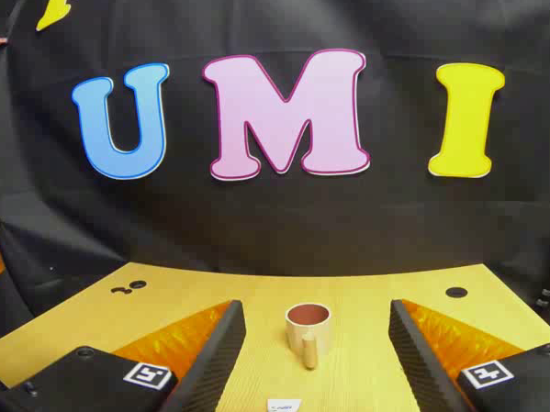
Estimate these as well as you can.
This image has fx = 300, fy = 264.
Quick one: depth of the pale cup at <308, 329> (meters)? 0.441m.
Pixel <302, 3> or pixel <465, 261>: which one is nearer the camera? Pixel <302, 3>.
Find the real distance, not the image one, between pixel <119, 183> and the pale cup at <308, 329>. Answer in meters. 0.634m.
